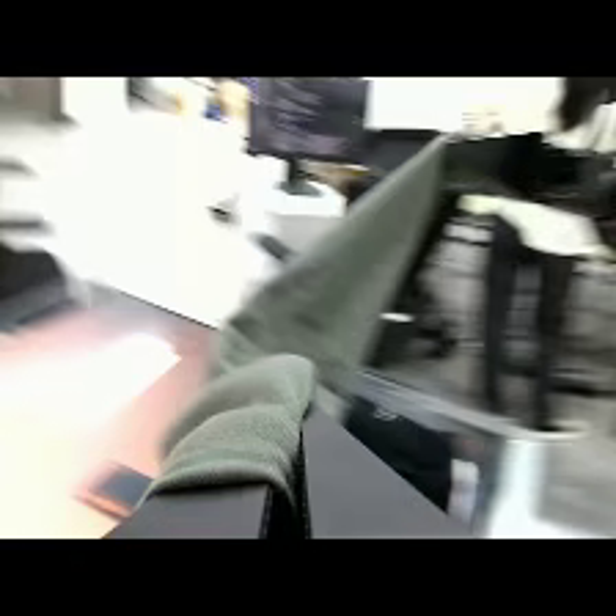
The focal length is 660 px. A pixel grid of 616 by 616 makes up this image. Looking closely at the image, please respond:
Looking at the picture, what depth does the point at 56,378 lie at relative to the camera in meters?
1.184

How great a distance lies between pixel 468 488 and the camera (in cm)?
110.5

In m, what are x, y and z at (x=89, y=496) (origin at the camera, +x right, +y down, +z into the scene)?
(-0.287, 0.259, 0.959)

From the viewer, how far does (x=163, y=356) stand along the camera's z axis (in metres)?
1.319

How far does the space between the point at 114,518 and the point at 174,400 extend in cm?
30.0

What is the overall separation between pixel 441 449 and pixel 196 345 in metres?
0.585

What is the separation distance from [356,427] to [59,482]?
0.451m

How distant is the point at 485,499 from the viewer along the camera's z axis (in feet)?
3.585

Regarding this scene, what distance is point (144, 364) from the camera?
1277 millimetres

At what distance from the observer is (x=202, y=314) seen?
5.180 feet

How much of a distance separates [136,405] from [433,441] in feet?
1.671

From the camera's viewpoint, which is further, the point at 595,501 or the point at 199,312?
the point at 199,312

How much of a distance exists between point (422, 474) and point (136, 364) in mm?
595

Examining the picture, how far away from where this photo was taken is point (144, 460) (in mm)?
1039

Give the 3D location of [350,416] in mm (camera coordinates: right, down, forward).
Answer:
(100, 155, 1041)

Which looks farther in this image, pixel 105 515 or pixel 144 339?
pixel 144 339

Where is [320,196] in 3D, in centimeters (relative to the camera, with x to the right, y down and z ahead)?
(13.6, -50.1, 271.3)

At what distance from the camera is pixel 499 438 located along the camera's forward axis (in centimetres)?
127.3

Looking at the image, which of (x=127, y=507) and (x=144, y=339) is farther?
(x=144, y=339)

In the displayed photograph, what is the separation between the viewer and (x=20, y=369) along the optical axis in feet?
3.888

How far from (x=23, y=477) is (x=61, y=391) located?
20.8 centimetres
